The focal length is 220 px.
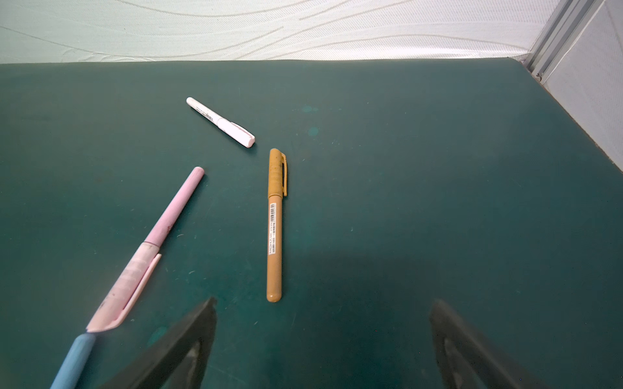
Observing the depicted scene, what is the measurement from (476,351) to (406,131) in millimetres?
222

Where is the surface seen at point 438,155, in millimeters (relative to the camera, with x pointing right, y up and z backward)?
(121, 32, -230)

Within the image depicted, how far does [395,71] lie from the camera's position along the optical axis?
1.091 feet

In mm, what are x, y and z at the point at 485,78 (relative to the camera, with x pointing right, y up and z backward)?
(230, 146, -311)

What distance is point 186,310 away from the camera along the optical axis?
157 millimetres

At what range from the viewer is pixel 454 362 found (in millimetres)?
75

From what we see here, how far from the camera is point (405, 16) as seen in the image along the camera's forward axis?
12.98 inches

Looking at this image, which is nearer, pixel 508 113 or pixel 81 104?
pixel 508 113

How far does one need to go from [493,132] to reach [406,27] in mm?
209

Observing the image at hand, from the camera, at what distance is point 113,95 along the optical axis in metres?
0.33

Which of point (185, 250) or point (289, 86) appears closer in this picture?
point (185, 250)

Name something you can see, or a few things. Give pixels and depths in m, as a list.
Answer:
- blue pen (72, 364): 0.134 m

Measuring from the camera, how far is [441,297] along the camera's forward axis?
0.15m

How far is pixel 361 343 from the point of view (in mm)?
140

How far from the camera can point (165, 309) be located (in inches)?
6.21

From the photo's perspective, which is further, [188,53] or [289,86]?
[188,53]

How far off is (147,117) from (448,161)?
37.9cm

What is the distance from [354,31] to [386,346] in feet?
1.28
